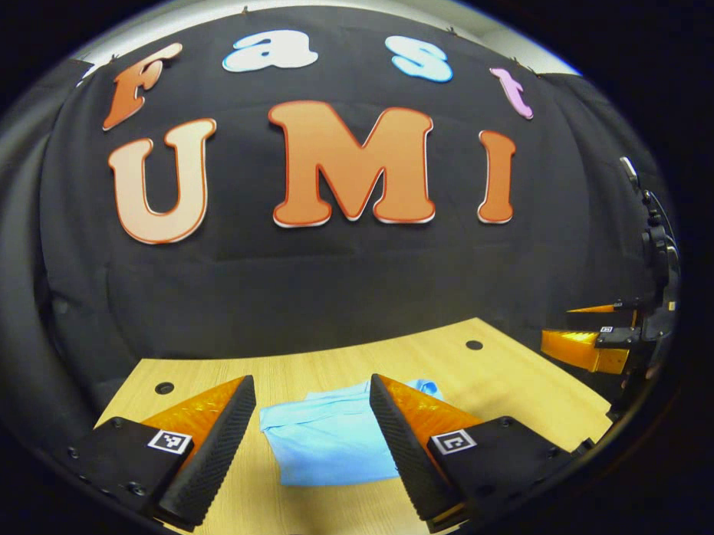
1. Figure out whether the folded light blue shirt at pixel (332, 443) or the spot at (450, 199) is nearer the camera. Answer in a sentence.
Of the spot at (450, 199) and the folded light blue shirt at pixel (332, 443), the camera is closer to the folded light blue shirt at pixel (332, 443).
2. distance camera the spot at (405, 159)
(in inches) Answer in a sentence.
The spot at (405, 159) has a depth from the camera of 18.5 in.
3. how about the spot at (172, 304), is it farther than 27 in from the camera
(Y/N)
N
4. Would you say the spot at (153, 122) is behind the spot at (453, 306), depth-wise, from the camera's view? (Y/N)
N
